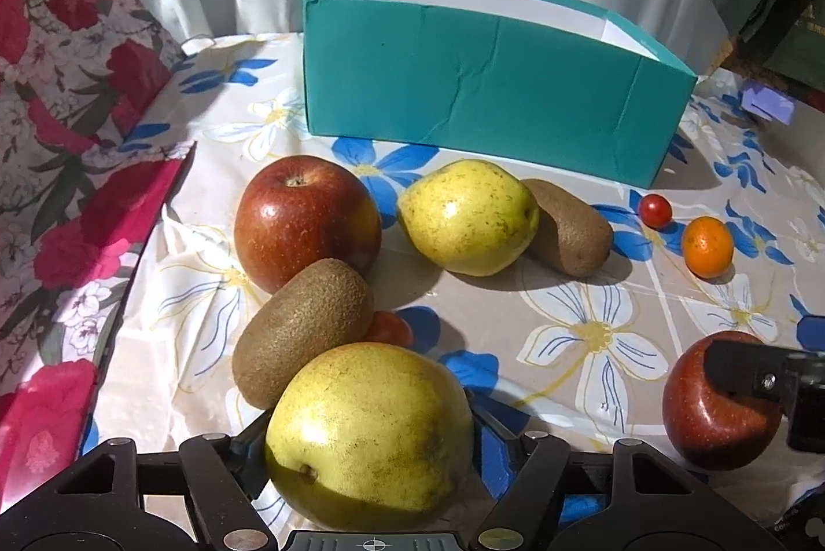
Width across the pear at pixel x=469, y=215, please.
A: 0.8 cm
B: 5.8 cm
C: 3.0 cm
D: 1.6 cm
Answer: B
Next: the teal box or the pear at pixel x=469, y=215, which is closer to the camera?
A: the teal box
B: the pear
Answer: B
What depth would a depth sensor at the camera report for the red floral bag?
A: 43.8 cm
B: 23.8 cm
Answer: B
